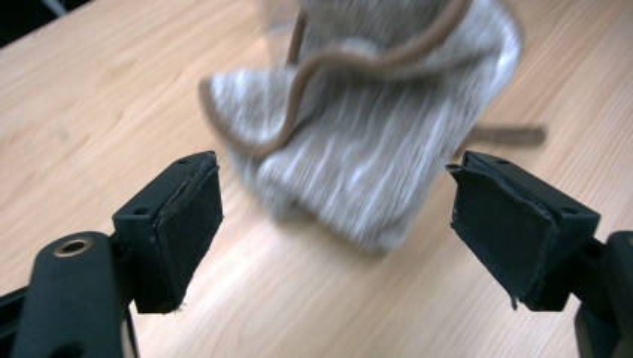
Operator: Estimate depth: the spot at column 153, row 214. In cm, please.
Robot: 7.1 centimeters
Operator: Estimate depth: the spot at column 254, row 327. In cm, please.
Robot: 16.9 centimeters
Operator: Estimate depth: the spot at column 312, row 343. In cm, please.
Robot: 16.1 centimeters
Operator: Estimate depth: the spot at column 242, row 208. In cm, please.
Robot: 21.2 centimeters
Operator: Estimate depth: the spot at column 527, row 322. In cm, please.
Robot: 15.3 centimeters
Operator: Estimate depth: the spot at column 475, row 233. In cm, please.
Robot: 9.6 centimeters
